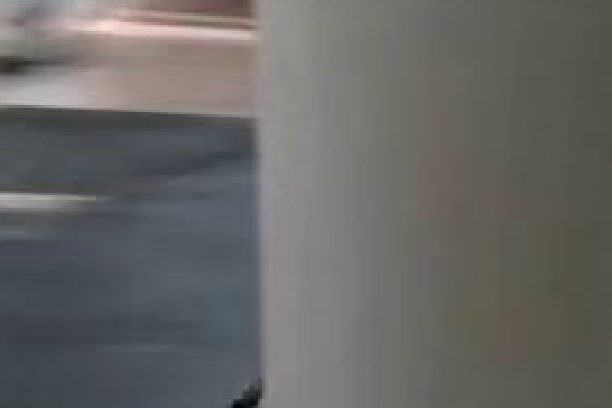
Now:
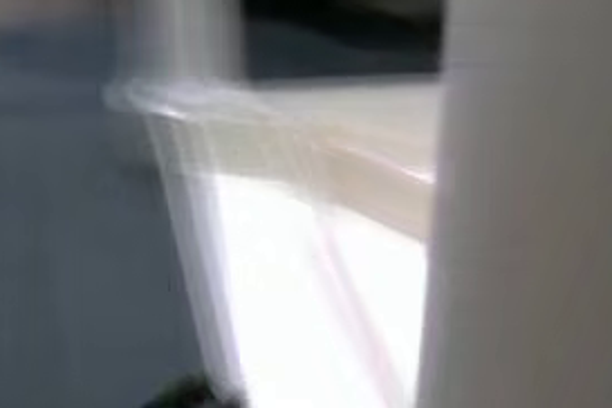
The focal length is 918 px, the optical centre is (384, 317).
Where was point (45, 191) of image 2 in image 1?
hidden
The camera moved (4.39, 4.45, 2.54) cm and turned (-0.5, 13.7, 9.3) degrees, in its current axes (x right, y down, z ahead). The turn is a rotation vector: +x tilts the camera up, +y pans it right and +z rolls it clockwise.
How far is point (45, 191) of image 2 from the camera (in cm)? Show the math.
In image 1: hidden, so can't triangulate
Depth by eye ≈ 54.3 cm
